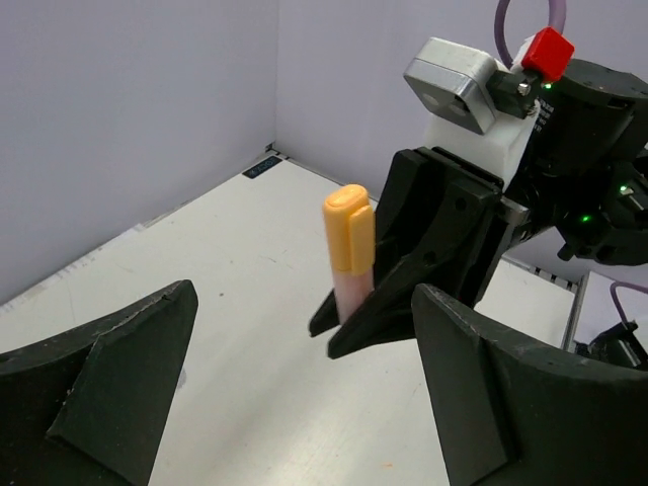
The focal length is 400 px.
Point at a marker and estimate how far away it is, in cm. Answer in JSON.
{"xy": [349, 220], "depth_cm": 17.7}
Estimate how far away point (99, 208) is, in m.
0.68
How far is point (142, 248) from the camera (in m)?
0.70
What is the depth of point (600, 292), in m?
0.71
